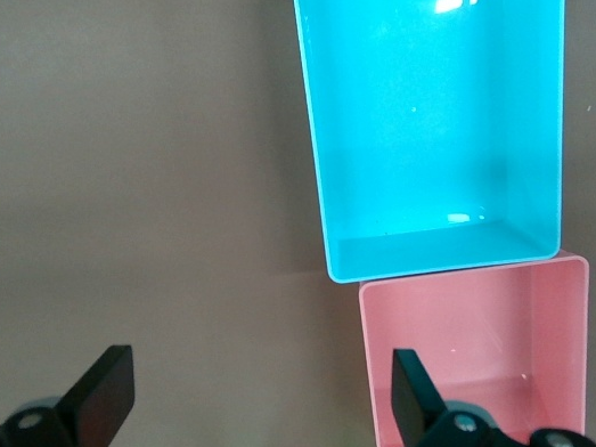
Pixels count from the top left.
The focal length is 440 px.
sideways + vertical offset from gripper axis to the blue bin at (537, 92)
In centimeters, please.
right 26.1 centimeters / up 13.3 centimeters
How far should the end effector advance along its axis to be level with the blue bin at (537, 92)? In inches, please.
11.8 inches
